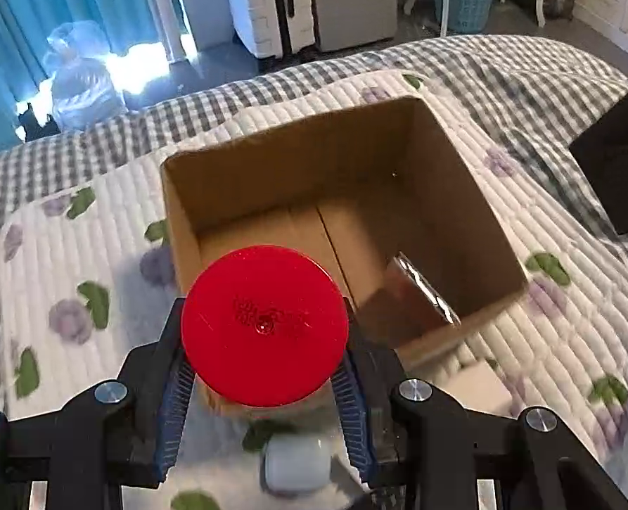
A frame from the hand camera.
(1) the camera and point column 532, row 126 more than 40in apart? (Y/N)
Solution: N.
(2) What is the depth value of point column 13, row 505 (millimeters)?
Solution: Around 54mm.
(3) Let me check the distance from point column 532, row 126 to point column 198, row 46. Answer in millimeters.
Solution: Around 1933mm.
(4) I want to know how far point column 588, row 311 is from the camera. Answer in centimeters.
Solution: Around 33.8cm.
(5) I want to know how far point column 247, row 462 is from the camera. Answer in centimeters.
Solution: Around 31.3cm.
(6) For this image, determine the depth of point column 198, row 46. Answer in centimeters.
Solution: Around 195.8cm.
